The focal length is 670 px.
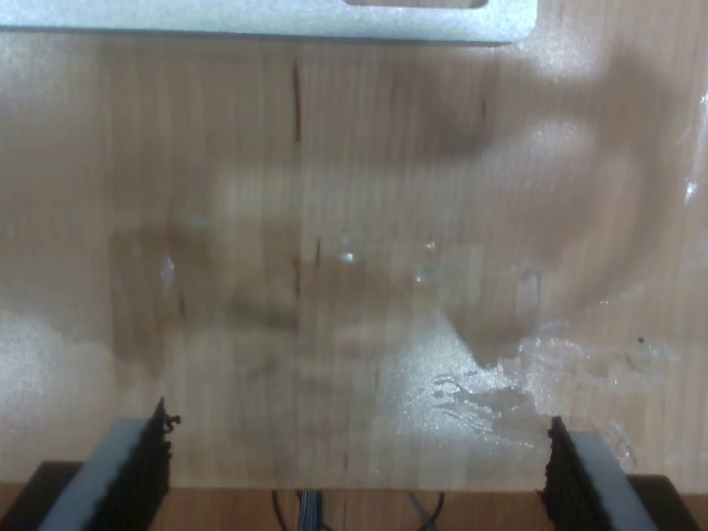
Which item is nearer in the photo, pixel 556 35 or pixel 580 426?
pixel 556 35

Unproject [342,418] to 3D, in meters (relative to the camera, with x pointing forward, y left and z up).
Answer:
(0.171, 0.005, -0.039)

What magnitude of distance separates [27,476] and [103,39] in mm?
109

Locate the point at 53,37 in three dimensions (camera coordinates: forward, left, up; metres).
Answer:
(0.143, 0.065, 0.048)

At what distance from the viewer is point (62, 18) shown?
5.36 inches

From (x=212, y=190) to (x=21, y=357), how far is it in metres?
0.063

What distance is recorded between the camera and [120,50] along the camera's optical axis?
0.144m

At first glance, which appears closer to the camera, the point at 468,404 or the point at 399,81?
the point at 399,81

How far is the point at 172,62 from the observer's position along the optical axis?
145mm

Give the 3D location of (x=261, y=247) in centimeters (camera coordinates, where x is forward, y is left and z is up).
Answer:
(15.8, 2.4, 0.4)

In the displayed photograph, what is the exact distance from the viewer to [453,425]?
0.172 m

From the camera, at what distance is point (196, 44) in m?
0.144

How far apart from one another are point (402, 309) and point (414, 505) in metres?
0.055

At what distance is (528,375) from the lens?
0.555ft

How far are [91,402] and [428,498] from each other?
89mm

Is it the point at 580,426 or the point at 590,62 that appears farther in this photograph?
the point at 580,426

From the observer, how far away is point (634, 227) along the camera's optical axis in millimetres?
160

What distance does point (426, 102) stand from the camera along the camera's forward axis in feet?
0.491

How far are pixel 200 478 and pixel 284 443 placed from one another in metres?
0.024

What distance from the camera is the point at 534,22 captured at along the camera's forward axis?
0.458 ft

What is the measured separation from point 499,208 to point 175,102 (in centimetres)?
7.7
